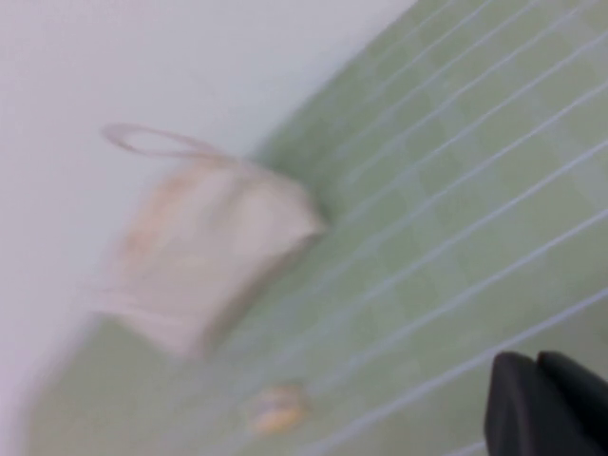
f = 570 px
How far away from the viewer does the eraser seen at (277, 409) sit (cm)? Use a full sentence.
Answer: The eraser seen at (277, 409) lies at roughly 41.3 cm from the camera.
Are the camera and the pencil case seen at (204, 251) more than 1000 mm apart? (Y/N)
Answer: N
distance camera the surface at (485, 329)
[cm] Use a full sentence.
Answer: The z-distance from the camera to the surface at (485, 329) is 31.9 cm.
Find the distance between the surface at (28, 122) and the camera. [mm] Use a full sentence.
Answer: The z-distance from the camera to the surface at (28, 122) is 566 mm.
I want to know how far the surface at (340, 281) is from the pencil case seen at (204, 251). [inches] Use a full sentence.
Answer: The real-world distance between the surface at (340, 281) and the pencil case seen at (204, 251) is approximately 4.2 in.
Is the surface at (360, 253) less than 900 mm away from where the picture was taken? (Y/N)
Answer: Y
